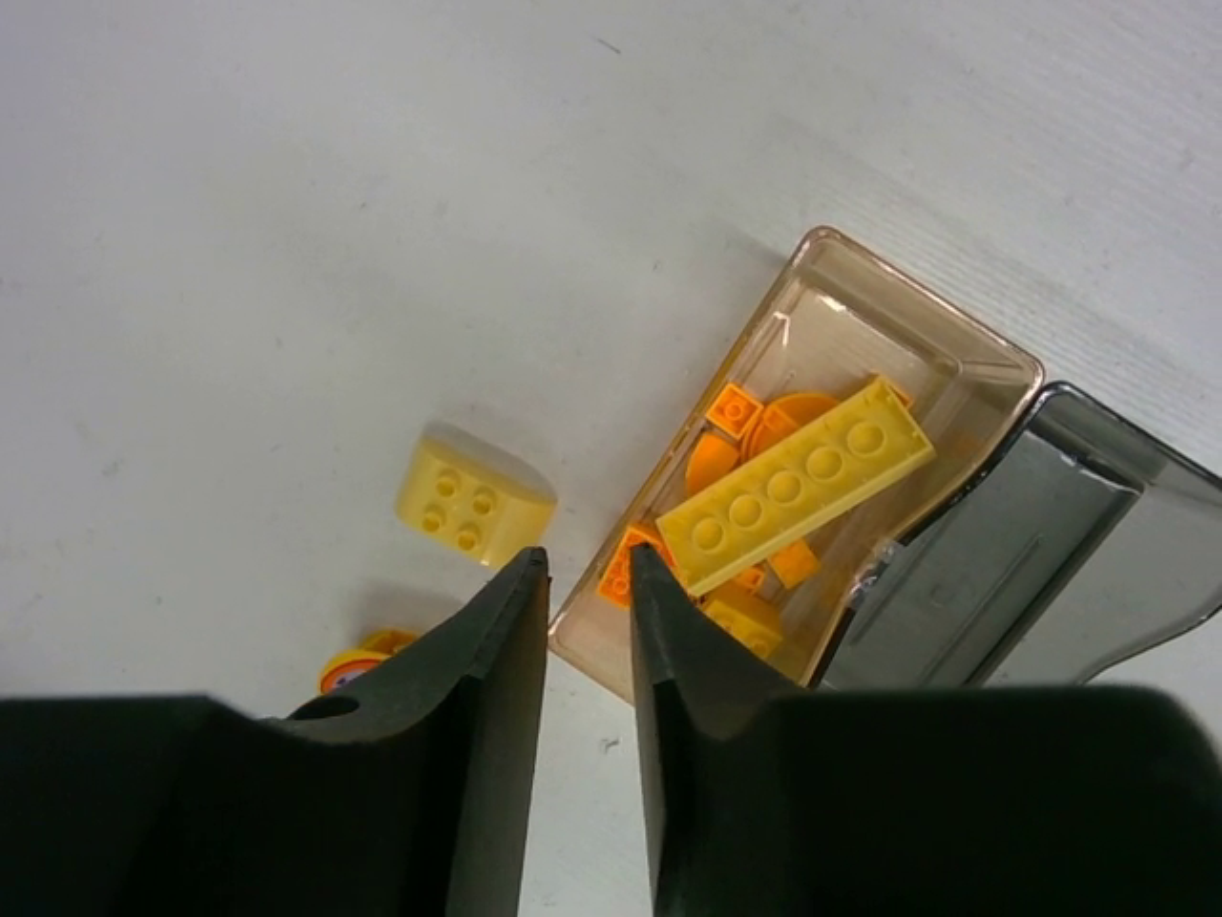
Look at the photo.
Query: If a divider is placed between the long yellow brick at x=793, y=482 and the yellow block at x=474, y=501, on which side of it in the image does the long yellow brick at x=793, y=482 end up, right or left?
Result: right
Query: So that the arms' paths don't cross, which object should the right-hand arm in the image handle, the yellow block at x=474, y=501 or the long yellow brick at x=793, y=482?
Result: the long yellow brick
